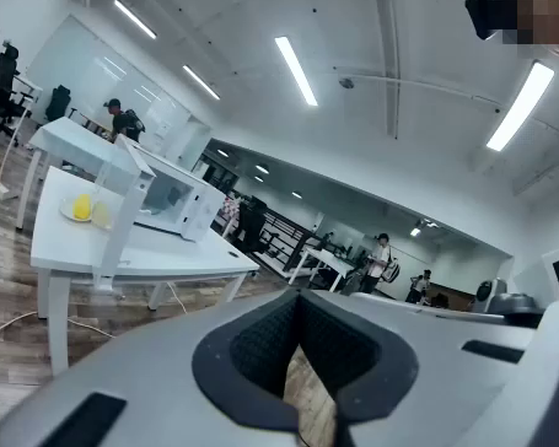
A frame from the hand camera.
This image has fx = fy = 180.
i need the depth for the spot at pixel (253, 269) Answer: 38.3 in
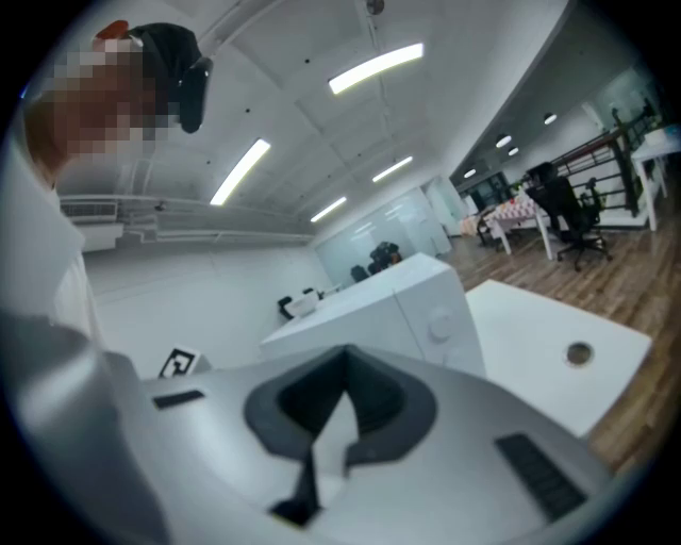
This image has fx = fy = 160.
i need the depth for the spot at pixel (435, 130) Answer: 129.1 in
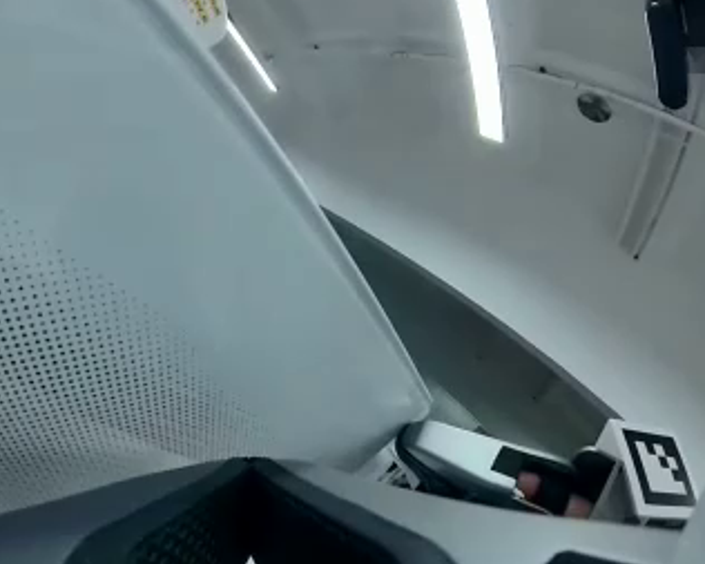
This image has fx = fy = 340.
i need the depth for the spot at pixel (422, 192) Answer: 155.9 in
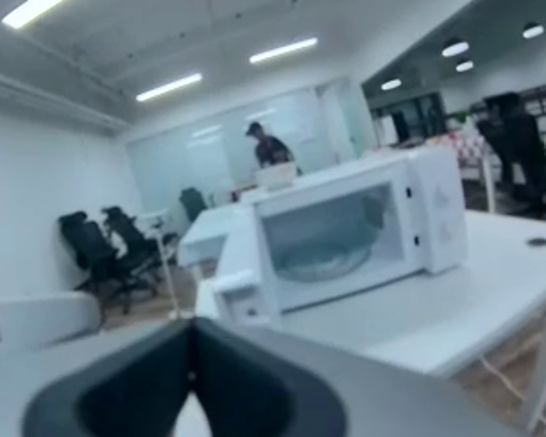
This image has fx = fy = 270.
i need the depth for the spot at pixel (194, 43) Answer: 163.4 in
